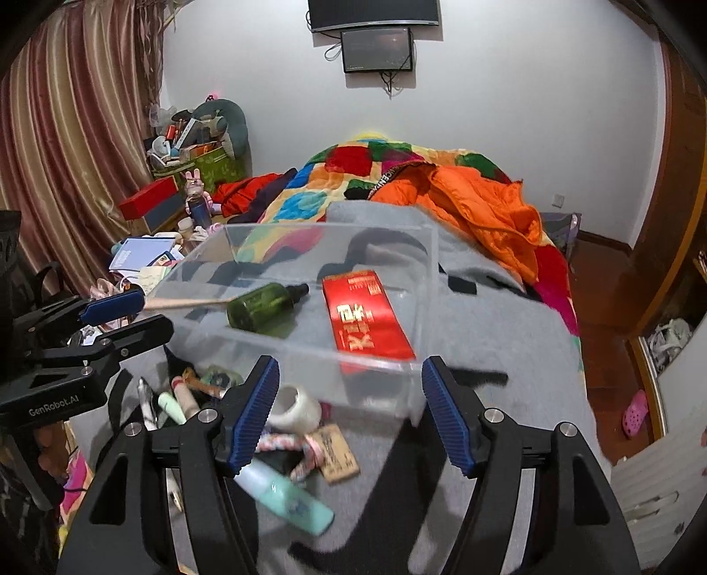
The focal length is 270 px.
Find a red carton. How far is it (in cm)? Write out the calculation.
Pixel: (365, 316)
Opposite edges: (332, 327), (394, 312)
Size in the image = sqrt((394 - 332)**2 + (327 - 312)**2) = 64 px
Actual size ~ 5.5 cm
Distance from the camera = focal length * actual size / size in the image = 270 * 5.5 / 64 = 23.2 cm
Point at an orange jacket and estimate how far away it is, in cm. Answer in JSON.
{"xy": [486, 208], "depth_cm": 44.7}
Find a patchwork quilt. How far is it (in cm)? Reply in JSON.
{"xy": [309, 199], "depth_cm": 73.3}
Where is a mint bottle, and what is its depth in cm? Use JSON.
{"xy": [287, 498], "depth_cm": 13.0}
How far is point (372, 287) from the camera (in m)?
0.260
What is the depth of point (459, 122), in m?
1.319
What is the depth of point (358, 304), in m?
0.248
